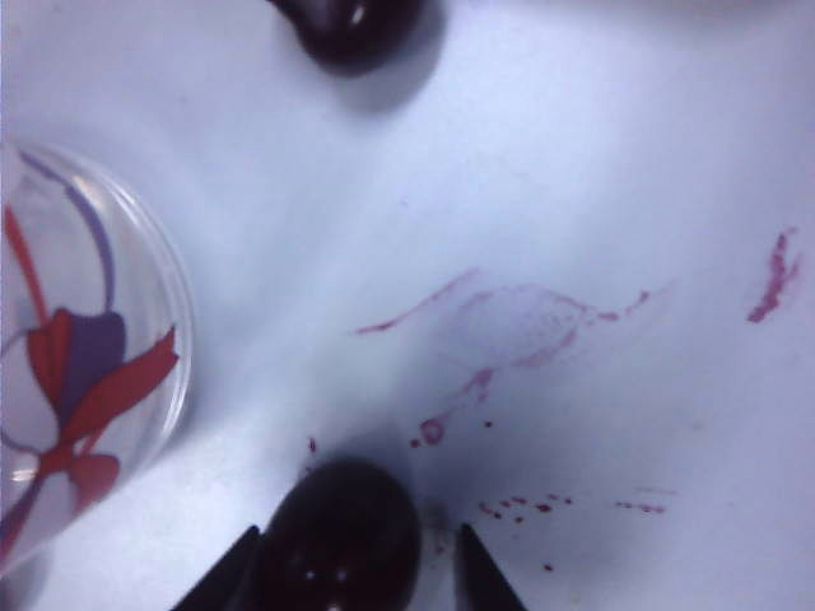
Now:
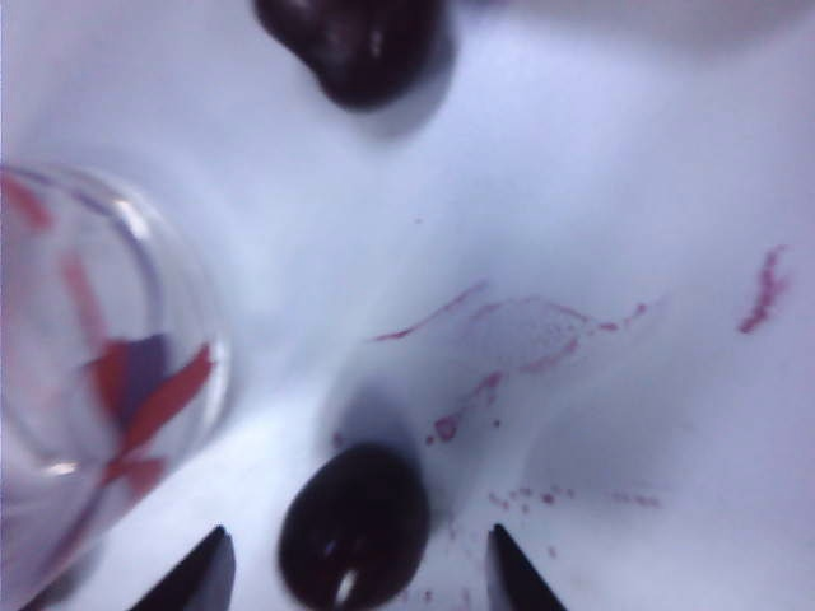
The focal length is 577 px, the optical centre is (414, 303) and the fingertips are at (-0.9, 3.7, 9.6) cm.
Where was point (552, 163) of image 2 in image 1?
[548, 141]
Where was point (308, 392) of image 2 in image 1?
[280, 393]
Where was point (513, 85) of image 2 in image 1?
[508, 59]
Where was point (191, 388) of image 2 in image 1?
[149, 381]
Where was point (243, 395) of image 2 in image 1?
[208, 397]
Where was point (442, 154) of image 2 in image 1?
[431, 129]
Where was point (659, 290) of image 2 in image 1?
[662, 278]
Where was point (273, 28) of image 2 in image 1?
out of view
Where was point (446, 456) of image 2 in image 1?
[433, 462]
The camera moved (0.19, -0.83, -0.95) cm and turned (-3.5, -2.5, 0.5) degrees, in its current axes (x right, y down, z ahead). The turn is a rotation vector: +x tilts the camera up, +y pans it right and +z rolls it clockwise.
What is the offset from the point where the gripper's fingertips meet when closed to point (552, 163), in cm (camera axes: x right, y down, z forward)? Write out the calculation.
Match in image 1: (548, 141)
Lens distortion: small
Corrected for the turn = (548, 141) rotated by (3.5, 2.5, -0.5) degrees = (576, 99)
Disparity in y = 99 − 163 = -64 px
Pixels from centre = 99 − 303 = -204 px
Depth = (focal length × move down − pixels from centre × move ahead) / disparity = (577 × (-0.83) − (-204) × (-0.95)) / (-64) = (-478.91 − 193.8) / (-64) = -672.71 / (-64) = 10.5 cm
Right of the camera = (x − centre x) × depth / focal length = (552 − 414) × 10.5 / 577 = 2.5 cm
Down from the camera = (y − centre y) × depth / focal length = (163 − 303) × 10.5 / 577 = -2.5 cm
Offset = (right, down, depth) − fingertips = (2.5, -2.5, 10.5) − (-0.9, 3.7, 9.6) = (3.4, -6.2, 0.9) cm
Between the fingers? no
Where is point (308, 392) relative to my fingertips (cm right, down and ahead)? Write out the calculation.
Match in image 1: (280, 393)
Lens distortion: small
Corrected for the turn = (280, 393) rotated by (3.5, 2.5, -0.5) degrees = (308, 358)
Disparity in y = 358 − 392 = -34 px
Pixels from centre = 358 − 303 = 55 px
Depth = (focal length × move down − pixels from centre × move ahead) / disparity = (577 × (-0.83) − 55 × (-0.95)) / (-34) = (-478.91 − (-52.25)) / (-34) = -426.66 / (-34) = 12.5 cm
Right of the camera = (x − centre x) × depth / focal length = (308 − 414) × 12.5 / 577 = -2.3 cm
Down from the camera = (y − centre y) × depth / focal length = (392 − 303) × 12.5 / 577 = 1.9 cm
Offset = (right, down, depth) − fingertips = (-2.3, 1.9, 12.5) − (-0.9, 3.7, 9.6) = (-1.4, -1.8, 2.9) cm
Between the fingers? no
